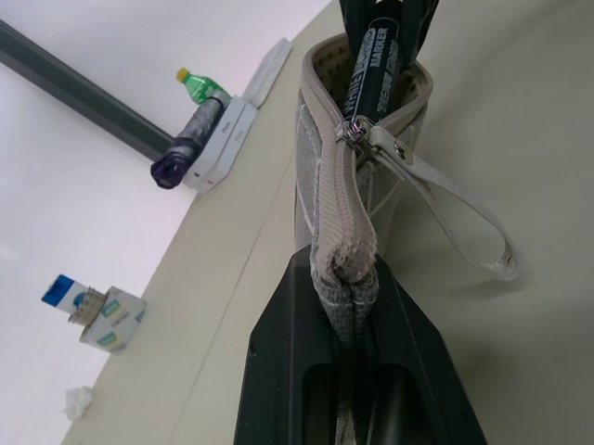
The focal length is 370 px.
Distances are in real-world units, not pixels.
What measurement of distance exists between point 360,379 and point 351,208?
0.031 meters

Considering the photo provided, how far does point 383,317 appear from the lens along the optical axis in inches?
2.47

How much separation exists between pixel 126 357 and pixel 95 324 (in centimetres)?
7.1

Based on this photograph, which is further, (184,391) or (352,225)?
(184,391)

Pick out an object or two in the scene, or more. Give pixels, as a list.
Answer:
- zip pull cord [464, 214]

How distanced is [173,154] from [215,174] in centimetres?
7.6

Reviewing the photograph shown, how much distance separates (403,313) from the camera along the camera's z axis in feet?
0.210

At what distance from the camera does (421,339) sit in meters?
0.060

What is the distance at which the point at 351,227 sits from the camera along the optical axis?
0.214 feet

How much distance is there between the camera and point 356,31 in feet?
0.524

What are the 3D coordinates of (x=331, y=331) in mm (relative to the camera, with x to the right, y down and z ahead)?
(6, 18, 62)

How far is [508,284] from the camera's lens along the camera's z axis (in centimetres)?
12.6

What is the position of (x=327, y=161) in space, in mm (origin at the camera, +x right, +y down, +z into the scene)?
(7, -15, 84)

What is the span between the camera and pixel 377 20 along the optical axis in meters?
0.153

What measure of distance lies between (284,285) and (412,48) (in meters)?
0.130

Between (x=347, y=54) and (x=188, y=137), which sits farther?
(x=188, y=137)

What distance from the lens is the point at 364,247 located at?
0.064 metres

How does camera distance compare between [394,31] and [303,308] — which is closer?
[303,308]
